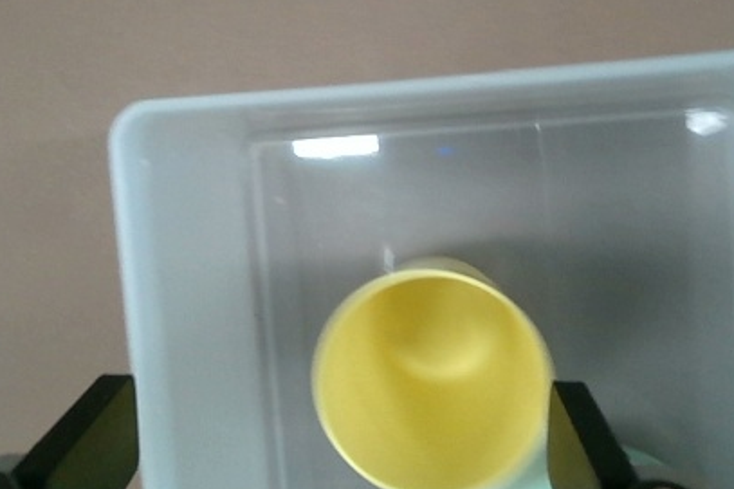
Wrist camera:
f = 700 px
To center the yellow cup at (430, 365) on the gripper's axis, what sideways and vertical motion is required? right by 2.7 centimeters, down by 4.0 centimeters
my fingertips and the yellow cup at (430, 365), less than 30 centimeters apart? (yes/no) yes
